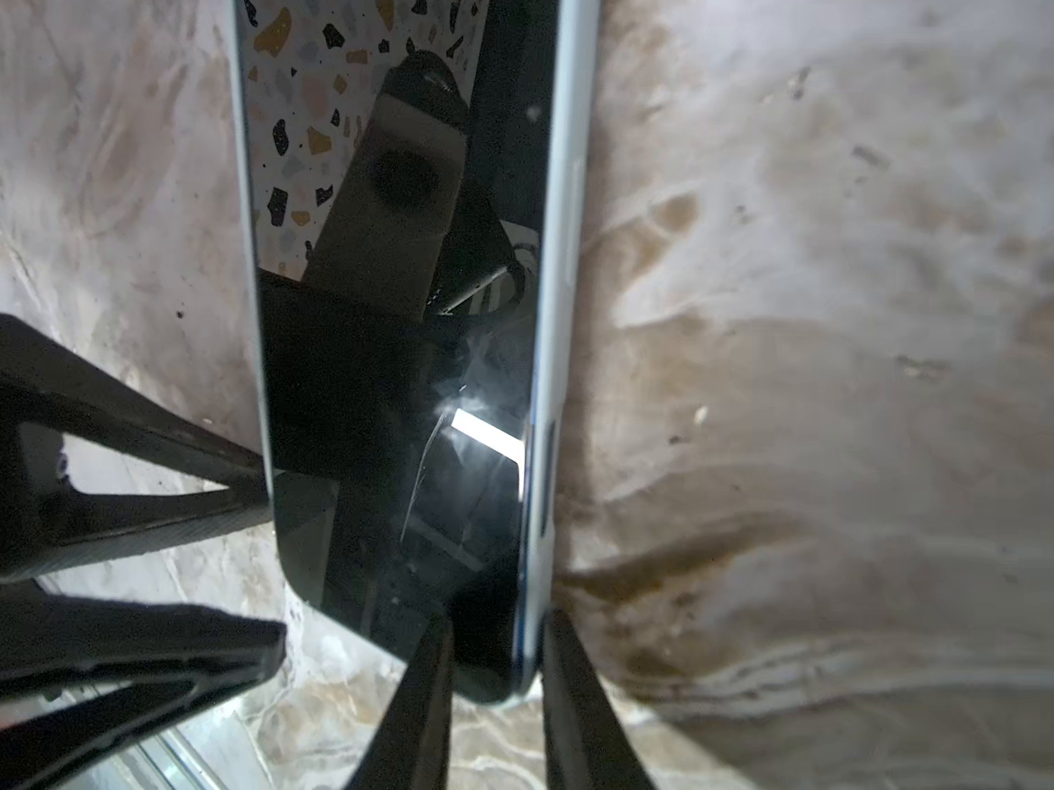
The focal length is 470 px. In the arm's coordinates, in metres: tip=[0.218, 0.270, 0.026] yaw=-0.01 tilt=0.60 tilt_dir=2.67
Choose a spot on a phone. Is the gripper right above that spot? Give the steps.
Phone: pixel (372, 370)
Spot straight below the gripper: (496, 637)
Offset right in the picture ≈ -0.025 m
Offset up in the picture ≈ 0.050 m
Picture right, in the arm's axes = (cos(yaw), sin(yaw)) = (cos(-0.01), sin(-0.01)) = (1.000, -0.010)
Picture up, in the arm's axes = (-sin(yaw), cos(yaw)) = (0.010, 1.000)
Move = offset right × picture right + offset up × picture up = -0.025 × (1.000, -0.010) + 0.050 × (0.010, 1.000) = (-0.025, 0.050) m
Goal = tip + move = (0.218, 0.270) + (-0.025, 0.050) = (0.193, 0.320) m
Length of the move = √((-0.025)² + 0.050²) = 0.056 m
Lined up (within 0.02 m)? 0.056 ≥ 0.02, so no
